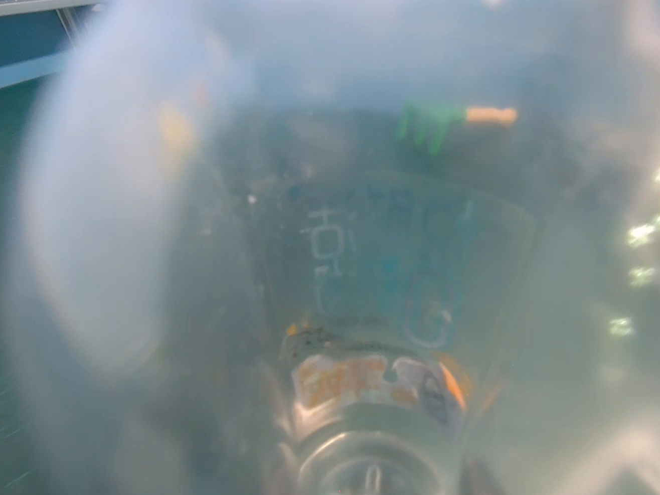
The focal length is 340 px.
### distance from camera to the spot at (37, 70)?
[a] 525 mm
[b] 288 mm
[a]

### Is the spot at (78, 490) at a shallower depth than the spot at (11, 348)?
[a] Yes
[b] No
[a]

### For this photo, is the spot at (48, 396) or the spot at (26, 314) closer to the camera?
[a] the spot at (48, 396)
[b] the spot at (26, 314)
[a]

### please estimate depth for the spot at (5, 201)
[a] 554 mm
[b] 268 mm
[b]

